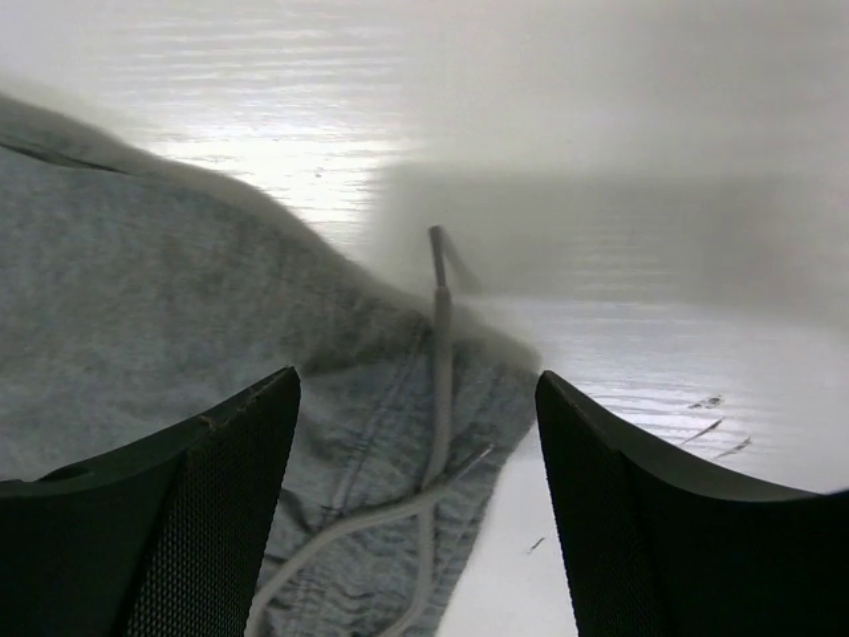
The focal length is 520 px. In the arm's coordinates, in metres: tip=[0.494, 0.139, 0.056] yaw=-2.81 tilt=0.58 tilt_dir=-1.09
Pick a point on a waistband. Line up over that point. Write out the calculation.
Waistband: pixel (399, 439)
Where the gripper would land: (429, 340)
Offset right in the image ~ -0.012 m
Offset up in the image ~ -0.041 m
Image right, in the arm's axes = (cos(yaw), sin(yaw)) = (cos(-2.81), sin(-2.81)) = (-0.946, -0.326)
Image up, in the arm's axes = (-sin(yaw), cos(yaw)) = (0.326, -0.946)
Move = offset right * image right + offset up * image up = -0.012 * (-0.946, -0.326) + (-0.041) * (0.326, -0.946) = (-0.002, 0.043) m
Goal = tip + move = (0.494, 0.139) + (-0.002, 0.043) = (0.492, 0.182) m
Length of the move = sqrt((-0.002)**2 + 0.043**2) = 0.043 m
Lined up already (within 0.02 m)? 0.043 >= 0.02, so no
